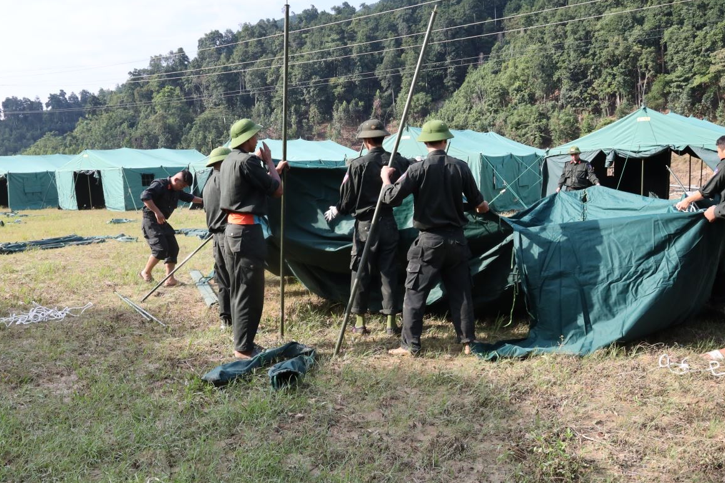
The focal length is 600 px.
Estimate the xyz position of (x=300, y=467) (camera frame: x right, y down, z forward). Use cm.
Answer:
(-33, 120, 321)

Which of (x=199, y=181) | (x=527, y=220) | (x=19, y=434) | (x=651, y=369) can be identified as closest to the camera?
(x=19, y=434)

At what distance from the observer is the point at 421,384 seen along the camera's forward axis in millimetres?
4363

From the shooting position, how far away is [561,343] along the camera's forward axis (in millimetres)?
4891

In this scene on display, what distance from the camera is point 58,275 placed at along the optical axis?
9.08 m

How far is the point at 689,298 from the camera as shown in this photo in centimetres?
481

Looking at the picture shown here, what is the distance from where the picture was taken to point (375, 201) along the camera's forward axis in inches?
216

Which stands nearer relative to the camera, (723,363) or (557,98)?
(723,363)

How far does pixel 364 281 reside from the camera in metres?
5.49

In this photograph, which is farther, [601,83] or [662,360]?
[601,83]

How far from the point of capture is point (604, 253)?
4905 mm

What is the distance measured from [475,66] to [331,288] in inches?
2741

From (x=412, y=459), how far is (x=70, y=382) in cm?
285

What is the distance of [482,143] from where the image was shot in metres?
20.7

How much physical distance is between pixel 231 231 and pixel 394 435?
206cm

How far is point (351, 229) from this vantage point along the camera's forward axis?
589cm

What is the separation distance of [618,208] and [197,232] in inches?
420

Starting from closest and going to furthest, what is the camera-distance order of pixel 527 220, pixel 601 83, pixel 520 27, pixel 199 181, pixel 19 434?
pixel 19 434
pixel 527 220
pixel 199 181
pixel 601 83
pixel 520 27

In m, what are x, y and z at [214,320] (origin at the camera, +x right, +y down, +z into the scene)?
(-1.55, 0.83, 6.36)

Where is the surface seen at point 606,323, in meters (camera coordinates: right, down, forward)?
(1.98, 0.67, 4.85)

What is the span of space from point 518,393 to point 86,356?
3657 millimetres

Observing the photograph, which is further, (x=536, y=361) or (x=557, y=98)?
(x=557, y=98)

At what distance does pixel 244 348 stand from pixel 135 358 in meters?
1.05
